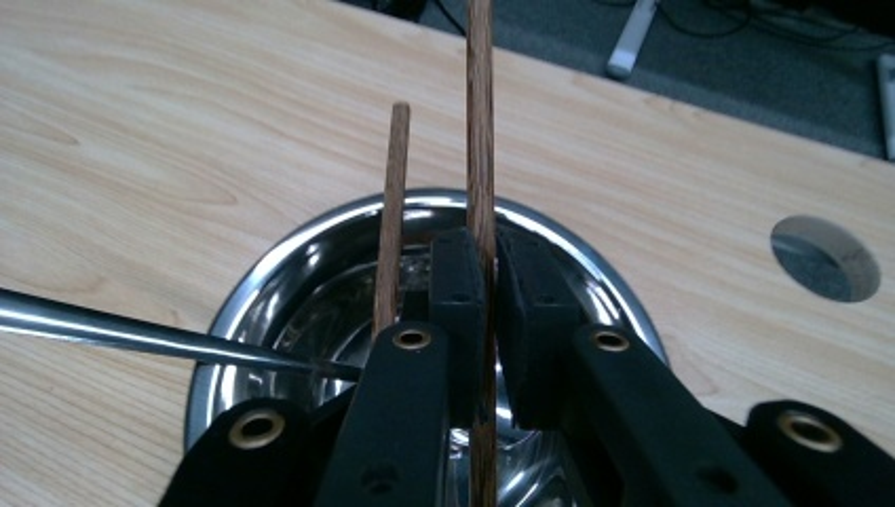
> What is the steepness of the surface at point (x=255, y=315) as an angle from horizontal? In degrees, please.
51°.
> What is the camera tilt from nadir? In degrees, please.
32°.
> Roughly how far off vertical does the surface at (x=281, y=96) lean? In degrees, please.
90°.
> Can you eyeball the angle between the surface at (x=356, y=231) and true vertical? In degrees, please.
33°.
